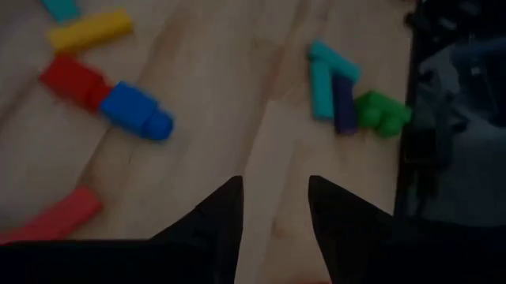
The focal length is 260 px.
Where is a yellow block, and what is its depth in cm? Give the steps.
Position in the image: (97, 28)
Edge pixels: (52, 44), (130, 19)
Apparent size = √((130 - 52)² + (44 - 19)²) = 82 px
True size ≈ 7.5 cm
Depth = focal length × true size / apparent size = 260 × 7.5 / 82 = 23.8 cm
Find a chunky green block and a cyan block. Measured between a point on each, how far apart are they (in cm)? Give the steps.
Chunky green block: pixel (383, 113), depth ≈ 32.0 cm
Cyan block: pixel (322, 52), depth ≈ 33.2 cm
Gap in the image plane ≈ 11.0 cm
Depth gap = 33.2 - 32.0 = 1.2 cm
Distance = √(gap in the image plane² + depth gap²) = √(11.0² + 1.2²) = 11.1 cm
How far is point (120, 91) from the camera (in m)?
0.22
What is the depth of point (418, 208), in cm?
31.1
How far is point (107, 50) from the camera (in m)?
0.26
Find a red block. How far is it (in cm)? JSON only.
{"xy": [53, 225], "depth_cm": 19.8}
